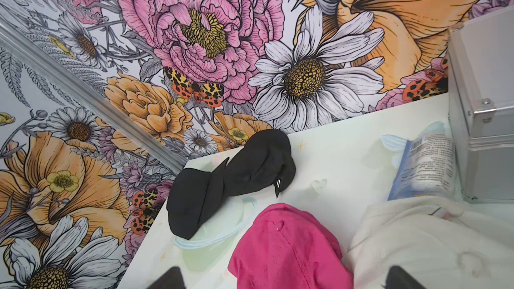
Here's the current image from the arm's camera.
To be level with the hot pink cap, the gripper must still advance 0.117 m.
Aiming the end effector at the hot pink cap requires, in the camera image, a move down.
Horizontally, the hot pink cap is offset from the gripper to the right.
